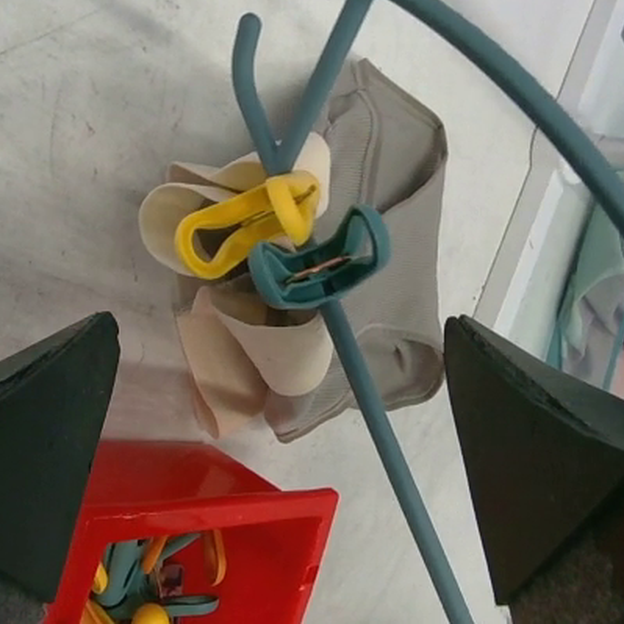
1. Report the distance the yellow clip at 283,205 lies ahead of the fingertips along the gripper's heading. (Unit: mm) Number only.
30
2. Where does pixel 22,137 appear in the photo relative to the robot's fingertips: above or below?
Above.
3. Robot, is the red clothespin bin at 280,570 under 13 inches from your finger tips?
Yep.
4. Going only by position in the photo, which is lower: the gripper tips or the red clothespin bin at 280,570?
The red clothespin bin at 280,570.
